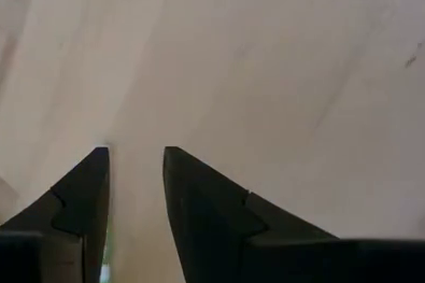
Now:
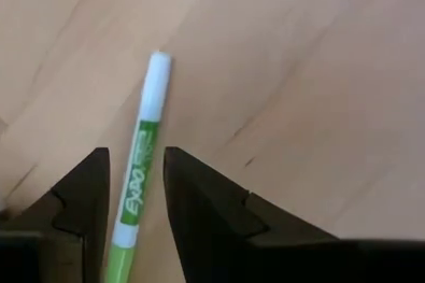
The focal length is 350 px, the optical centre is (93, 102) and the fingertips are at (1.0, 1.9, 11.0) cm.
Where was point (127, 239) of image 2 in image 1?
[104, 274]
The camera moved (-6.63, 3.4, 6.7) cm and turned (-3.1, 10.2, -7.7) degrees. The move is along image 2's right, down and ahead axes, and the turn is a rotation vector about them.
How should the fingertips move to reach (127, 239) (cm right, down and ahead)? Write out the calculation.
Match in image 1: (104, 274)
Lens distortion: small
Without the rotation = (104, 274) rotated by (3.1, -10.2, 7.7) degrees = (20, 249)
Disparity in x = 20 - 127 = -107 px
Pixels from centre = 20 - 93 = -73 px
Depth = (focal length * move right - pixels from centre * move ahead) / disparity = (350 * (-6.63) - (-73) * 6.7) / (-107) = (-2320.5 - (-489.1)) / (-107) = -1831.4 / (-107) = 17.1 cm
Right of the camera = (x - centre x) * depth / focal length = (127 - 93) * 17.1 / 350 = 1.7 cm
Down from the camera = (y - centre y) * depth / focal length = (239 - 102) * 17.1 / 350 = 6.7 cm
Offset = (right, down, depth) - fingertips = (1.7, 6.7, 17.1) - (1.0, 1.9, 11.0) = (0.7, 4.8, 6.1) cm
Between the fingers? no
